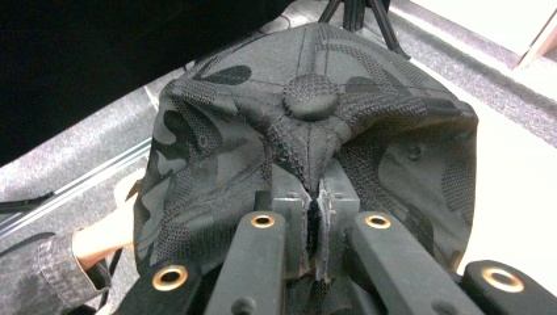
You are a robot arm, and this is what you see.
Which is the more faraway one, the cap near (x=217, y=158) or the surface at (x=130, y=54)? Use a full sentence. Given the cap near (x=217, y=158) and the surface at (x=130, y=54), the farther one from the lens is the surface at (x=130, y=54).
Checking: how far is the surface at (x=63, y=298) from my camera right now? Use a full sentence. The estimated depth of the surface at (x=63, y=298) from the camera is 0.355 m.
How far into the scene is the surface at (x=124, y=122), counting from the camera? Use a full sentence. The distance between the camera and the surface at (x=124, y=122) comes out to 1.477 m.
Q: distance between the surface at (x=130, y=54) and the cap near (x=217, y=158)? Use a full sentence. In the real scene, the surface at (x=130, y=54) and the cap near (x=217, y=158) are separated by 1.365 m, point to point.
Relative to the surface at (x=22, y=130), how far back does the surface at (x=67, y=166) sit? Use a full sentence. The range offset of the surface at (x=67, y=166) beyond the surface at (x=22, y=130) is 0.182 m.
Are the camera and the surface at (x=540, y=213) less than 0.3 m apart? No.
Tell me the distance from the viewpoint to the surface at (x=26, y=25). Use a full sentence. The distance between the camera and the surface at (x=26, y=25) comes out to 0.937 m.
